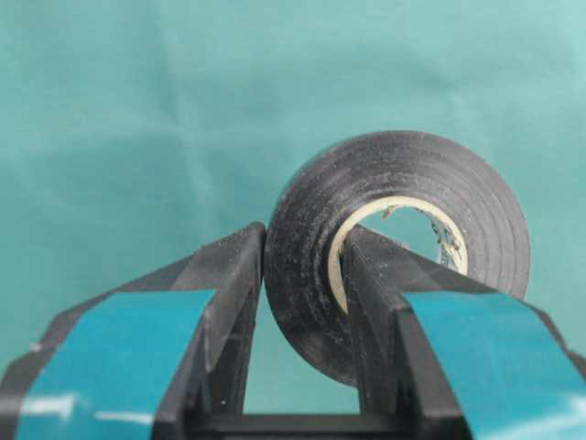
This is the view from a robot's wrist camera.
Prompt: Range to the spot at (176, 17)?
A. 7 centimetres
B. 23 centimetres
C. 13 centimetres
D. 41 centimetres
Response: B. 23 centimetres

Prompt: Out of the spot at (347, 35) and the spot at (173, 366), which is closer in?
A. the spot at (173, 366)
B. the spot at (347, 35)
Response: A. the spot at (173, 366)

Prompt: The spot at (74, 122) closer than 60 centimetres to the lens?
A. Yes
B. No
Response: A. Yes

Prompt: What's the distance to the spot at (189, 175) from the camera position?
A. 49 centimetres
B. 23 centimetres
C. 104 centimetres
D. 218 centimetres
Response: B. 23 centimetres

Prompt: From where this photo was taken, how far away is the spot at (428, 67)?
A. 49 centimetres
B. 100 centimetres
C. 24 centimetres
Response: C. 24 centimetres

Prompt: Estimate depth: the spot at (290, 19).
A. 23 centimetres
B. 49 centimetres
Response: A. 23 centimetres

